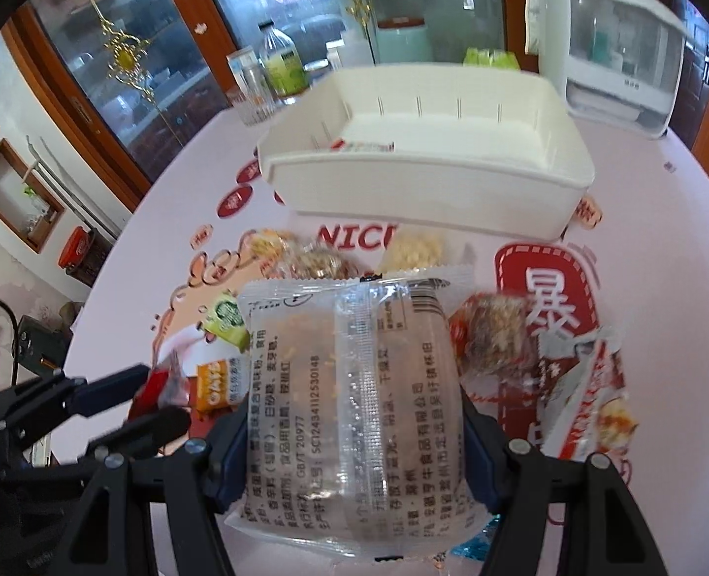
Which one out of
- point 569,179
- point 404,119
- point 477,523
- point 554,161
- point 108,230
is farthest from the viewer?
point 108,230

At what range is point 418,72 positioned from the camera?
0.33 m

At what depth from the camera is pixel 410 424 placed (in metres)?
0.08

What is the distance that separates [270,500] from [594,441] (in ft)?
0.51

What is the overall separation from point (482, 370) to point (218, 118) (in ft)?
2.61

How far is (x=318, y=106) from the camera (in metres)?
0.36

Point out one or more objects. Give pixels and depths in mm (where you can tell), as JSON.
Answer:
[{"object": "long white plastic storage bin", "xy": [429, 184], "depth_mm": 233}, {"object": "red-and-white snack bag", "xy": [587, 391], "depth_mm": 122}, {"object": "green-labelled bottle", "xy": [281, 62], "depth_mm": 458}, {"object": "mint canister", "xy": [402, 41]}, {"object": "pale yellow puffed cake", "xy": [412, 249], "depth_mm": 235}]

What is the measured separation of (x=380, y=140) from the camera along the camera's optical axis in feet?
1.24

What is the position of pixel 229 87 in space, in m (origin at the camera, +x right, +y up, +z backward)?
(-0.315, 0.512, -0.592)

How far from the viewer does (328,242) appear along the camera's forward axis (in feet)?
0.99

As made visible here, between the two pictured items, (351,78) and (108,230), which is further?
(108,230)

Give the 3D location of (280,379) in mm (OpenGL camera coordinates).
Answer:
(-23, -28, -88)

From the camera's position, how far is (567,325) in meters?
0.20

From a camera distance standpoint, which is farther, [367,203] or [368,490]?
[367,203]

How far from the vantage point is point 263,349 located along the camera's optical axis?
3.75 inches

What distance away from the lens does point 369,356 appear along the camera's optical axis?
3.35 inches

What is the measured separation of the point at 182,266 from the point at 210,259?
49 millimetres

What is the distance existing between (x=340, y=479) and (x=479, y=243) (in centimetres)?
24.4
